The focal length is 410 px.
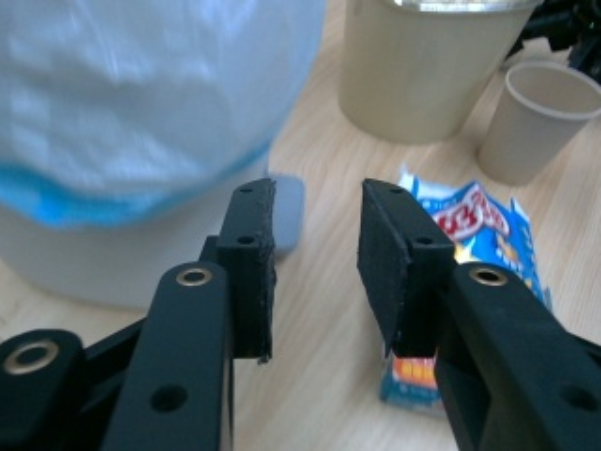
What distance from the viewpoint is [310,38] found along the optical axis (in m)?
0.181

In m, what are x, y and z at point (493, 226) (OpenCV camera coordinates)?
(0.127, 0.001, 0.272)

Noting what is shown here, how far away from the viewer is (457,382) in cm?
7.8

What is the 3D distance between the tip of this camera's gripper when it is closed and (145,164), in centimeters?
6.9

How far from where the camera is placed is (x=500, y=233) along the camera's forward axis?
27.4 cm

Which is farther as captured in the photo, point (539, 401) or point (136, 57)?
point (136, 57)

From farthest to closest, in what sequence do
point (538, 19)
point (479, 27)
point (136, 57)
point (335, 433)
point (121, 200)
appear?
1. point (538, 19)
2. point (479, 27)
3. point (335, 433)
4. point (121, 200)
5. point (136, 57)

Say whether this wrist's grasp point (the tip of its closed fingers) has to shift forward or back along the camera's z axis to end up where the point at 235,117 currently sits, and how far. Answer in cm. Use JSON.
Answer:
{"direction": "forward", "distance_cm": 3.2}

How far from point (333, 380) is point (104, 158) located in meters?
0.188

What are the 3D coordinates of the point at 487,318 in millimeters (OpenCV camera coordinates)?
(30, 15, 67)

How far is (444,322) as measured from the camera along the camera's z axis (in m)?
0.084

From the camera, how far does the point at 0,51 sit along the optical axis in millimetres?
109

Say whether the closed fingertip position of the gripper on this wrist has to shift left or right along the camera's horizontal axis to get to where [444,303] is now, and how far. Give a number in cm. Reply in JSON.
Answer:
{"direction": "right", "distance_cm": 2.2}

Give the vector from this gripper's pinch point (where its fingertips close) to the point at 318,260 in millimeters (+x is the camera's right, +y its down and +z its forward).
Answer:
(6, 24, 193)

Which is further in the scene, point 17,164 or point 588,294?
point 588,294

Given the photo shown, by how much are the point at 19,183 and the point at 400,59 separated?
0.919 feet

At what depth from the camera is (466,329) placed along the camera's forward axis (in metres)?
0.071

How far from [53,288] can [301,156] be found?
0.222 meters

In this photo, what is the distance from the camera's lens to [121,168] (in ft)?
0.446

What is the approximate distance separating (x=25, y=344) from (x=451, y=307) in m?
0.074

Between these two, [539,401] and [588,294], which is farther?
[588,294]

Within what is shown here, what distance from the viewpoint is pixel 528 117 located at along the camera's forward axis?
30.9 cm

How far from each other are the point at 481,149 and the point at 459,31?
11.7 cm

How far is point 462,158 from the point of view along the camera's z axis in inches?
15.17

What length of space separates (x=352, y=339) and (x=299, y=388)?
47 millimetres

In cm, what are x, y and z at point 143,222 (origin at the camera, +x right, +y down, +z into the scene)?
(-7.3, -0.1, 18.9)

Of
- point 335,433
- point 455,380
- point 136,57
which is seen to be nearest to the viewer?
point 455,380
